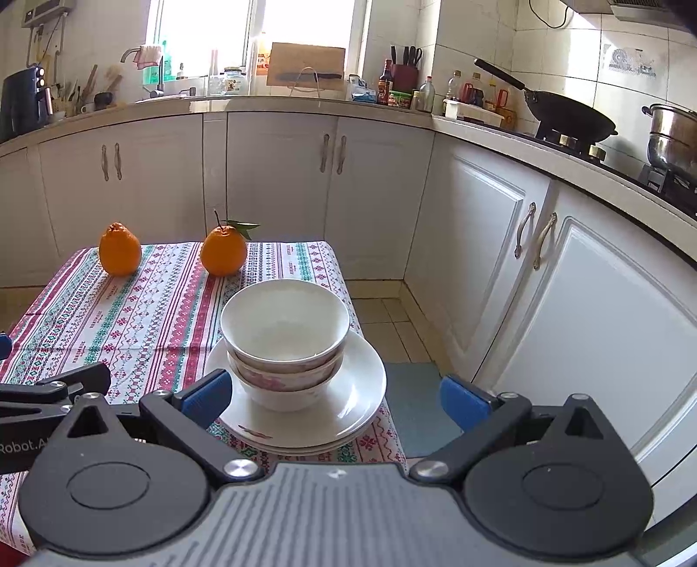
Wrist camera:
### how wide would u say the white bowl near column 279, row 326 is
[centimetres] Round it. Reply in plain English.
Around 11 centimetres, I'd say.

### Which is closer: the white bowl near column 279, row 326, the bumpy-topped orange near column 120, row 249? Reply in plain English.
Pretty sure it's the white bowl.

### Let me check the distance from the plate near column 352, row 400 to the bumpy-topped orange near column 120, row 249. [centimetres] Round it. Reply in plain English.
44 centimetres or so.

